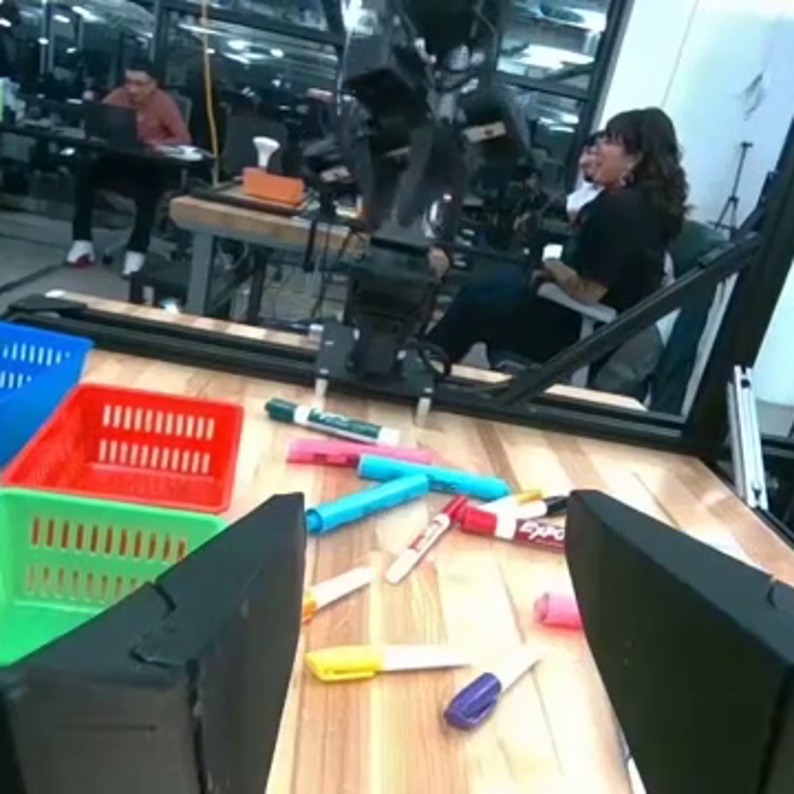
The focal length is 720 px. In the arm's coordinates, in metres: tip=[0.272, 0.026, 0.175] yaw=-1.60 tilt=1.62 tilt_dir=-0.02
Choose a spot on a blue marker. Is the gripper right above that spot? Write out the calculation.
Blue marker: pixel (365, 503)
Spot straight below the gripper: below the image
Offset right in the image ≈ 0.003 m
Offset up in the image ≈ 0.352 m
Image right, in the arm's axes = (cos(yaw), sin(yaw)) = (cos(-1.60), sin(-1.60)) = (-0.029, -1.000)
Image up, in the arm's axes = (-sin(yaw), cos(yaw)) = (1.000, -0.029)
Move = offset right · image right + offset up · image up = 0.003 · (-0.029, -1.000) + 0.352 · (1.000, -0.029) = (0.352, -0.013) m
Goal = tip + move = (0.272, 0.026) + (0.352, -0.013) = (0.624, 0.013) m
Length of the move = √(0.352² + (-0.013)²) = 0.352 m
Lined up (within 0.02 m)? 0.352 ≥ 0.02, so no
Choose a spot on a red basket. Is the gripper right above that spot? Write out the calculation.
Red basket: pixel (131, 444)
Spot straight below the gripper: below the image
Offset right in the image ≈ -0.165 m
Offset up in the image ≈ 0.369 m
Image right, in the arm's axes = (cos(yaw), sin(yaw)) = (cos(-1.60), sin(-1.60)) = (-0.029, -1.000)
Image up, in the arm's axes = (-sin(yaw), cos(yaw)) = (1.000, -0.029)
Move = offset right · image right + offset up · image up = -0.165 · (-0.029, -1.000) + 0.369 · (1.000, -0.029) = (0.374, 0.154) m
Goal = tip + move = (0.272, 0.026) + (0.374, 0.154) = (0.646, 0.180) m
Length of the move = √(0.374² + 0.154²) = 0.404 m
Lined up (within 0.02 m)? 0.404 ≥ 0.02, so no
